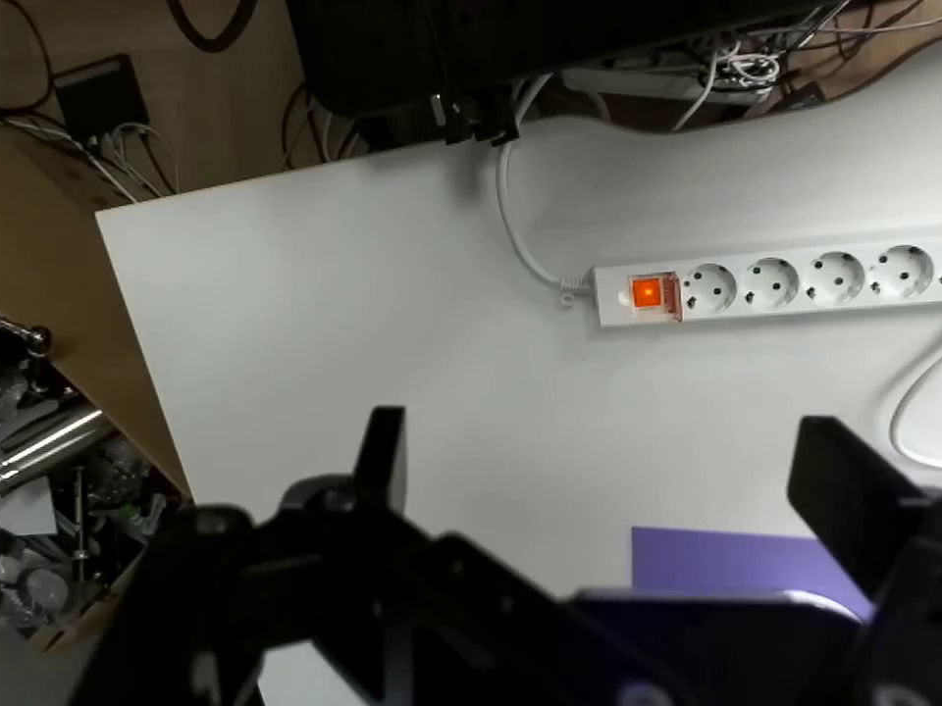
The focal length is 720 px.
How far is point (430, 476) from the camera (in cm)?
70.3
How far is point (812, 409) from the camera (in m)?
0.584
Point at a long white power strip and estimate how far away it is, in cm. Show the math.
Position in the image: (911, 268)
Edge pixels: (841, 241), (846, 309)
Apparent span = √((846 − 841)² + (309 − 241)²) = 68 px
Actual span ≈ 5.0 cm
Distance = focal length × actual span / apparent span = 720 × 5.0 / 68 = 52.9 cm
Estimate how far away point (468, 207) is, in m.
0.604
